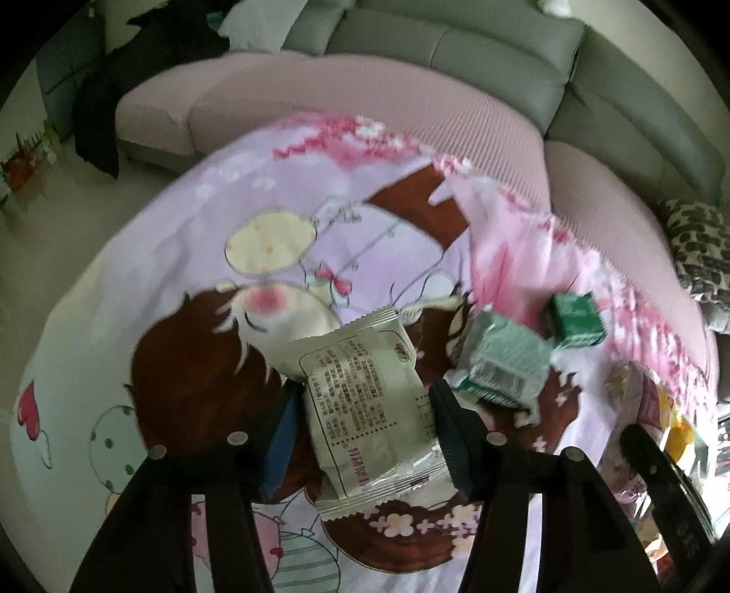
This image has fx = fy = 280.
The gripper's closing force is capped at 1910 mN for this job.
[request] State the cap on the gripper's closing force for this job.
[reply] 1910 mN
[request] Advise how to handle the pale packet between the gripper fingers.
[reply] Squeeze it gently from both sides so the sealed wrapper doesn't burst.
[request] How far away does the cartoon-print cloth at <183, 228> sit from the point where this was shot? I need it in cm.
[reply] 18.9 cm
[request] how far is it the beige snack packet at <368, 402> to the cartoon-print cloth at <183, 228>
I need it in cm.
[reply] 20.2 cm
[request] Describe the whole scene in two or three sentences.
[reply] A table covered with a pastel cloth showing a cartoon character with brown hair and pink blossoms fills most of the view, with several wrapped packages on it. Dark gripper fingers are on either side of a pale packet with printed text. Behind the table is a sofa with pink ribbed seats and grey-green backrests, and a dark garment hangs over one end.
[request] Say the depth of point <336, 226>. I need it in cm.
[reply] 20.4 cm
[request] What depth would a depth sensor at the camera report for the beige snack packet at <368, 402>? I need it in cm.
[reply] 10.6 cm
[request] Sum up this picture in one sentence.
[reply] A gripper is positioned around a pale printed packet on a table with a cartoon-print cover, with other small packages nearby and a sofa behind.
